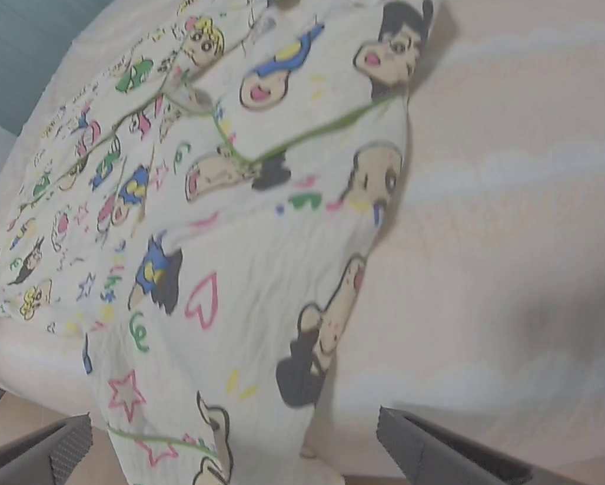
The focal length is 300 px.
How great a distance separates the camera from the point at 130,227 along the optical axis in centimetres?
18.3

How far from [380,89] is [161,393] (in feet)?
0.609

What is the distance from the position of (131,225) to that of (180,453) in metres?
0.147

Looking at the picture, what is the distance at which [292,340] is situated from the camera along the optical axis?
0.360 ft

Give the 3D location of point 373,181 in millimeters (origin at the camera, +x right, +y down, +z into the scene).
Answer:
(27, -22, 115)

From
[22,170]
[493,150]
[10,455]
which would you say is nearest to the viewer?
[10,455]

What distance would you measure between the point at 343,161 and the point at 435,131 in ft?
0.157

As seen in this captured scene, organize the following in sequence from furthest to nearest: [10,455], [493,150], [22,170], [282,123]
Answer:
[22,170]
[282,123]
[493,150]
[10,455]

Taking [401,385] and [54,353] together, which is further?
[54,353]

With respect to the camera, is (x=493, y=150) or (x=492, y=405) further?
(x=493, y=150)

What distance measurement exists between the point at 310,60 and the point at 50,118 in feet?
2.207

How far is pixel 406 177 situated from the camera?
0.128 metres

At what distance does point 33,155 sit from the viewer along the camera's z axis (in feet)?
1.360

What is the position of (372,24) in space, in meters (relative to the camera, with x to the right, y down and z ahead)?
(0.038, -0.104, 0.133)

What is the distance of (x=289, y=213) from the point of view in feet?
0.369

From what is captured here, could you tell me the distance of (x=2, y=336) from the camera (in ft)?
0.750

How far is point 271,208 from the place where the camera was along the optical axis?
11.6 centimetres

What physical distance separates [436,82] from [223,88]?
0.492 ft

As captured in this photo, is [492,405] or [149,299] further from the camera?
[149,299]

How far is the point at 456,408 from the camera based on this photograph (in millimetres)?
92

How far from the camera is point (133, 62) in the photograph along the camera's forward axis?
0.336m

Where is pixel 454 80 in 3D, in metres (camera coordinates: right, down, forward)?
(0.077, -0.078, 0.139)

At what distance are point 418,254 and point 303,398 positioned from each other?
66mm
